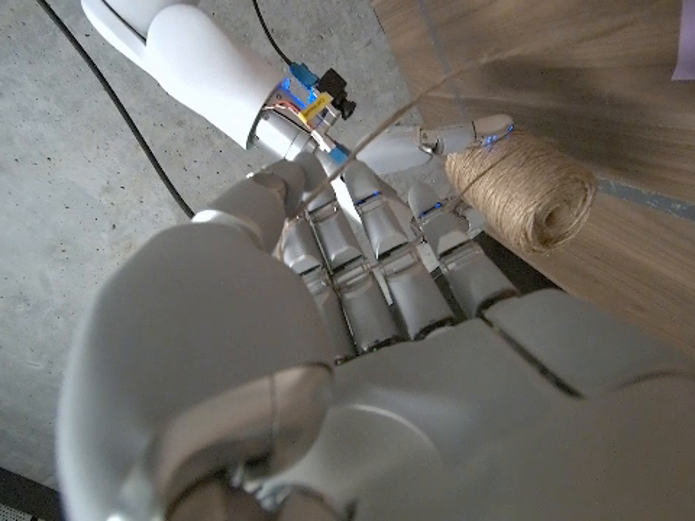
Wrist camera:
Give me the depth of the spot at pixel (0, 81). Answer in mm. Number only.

598

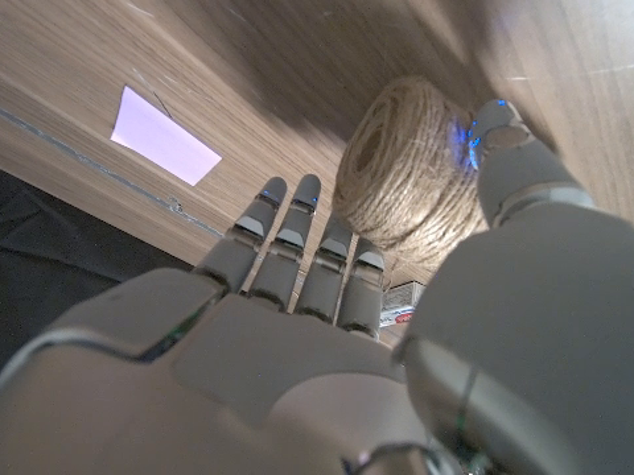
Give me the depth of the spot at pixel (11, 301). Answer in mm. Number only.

492

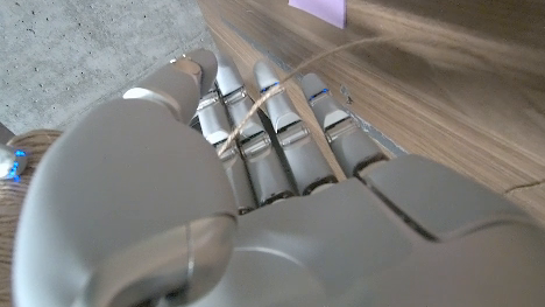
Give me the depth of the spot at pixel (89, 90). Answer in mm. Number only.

712

